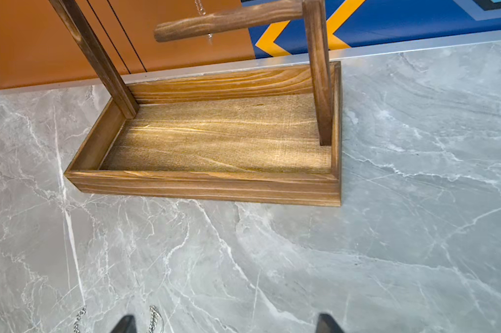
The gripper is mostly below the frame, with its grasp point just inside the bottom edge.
1. From the fingertips, how far forward (along the gripper axis) is the brown wooden jewelry display stand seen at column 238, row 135?
A. 33mm
B. 291mm
C. 68mm
D. 140mm
B
2. The brown wooden jewelry display stand left of the gripper?
A. No
B. Yes
A
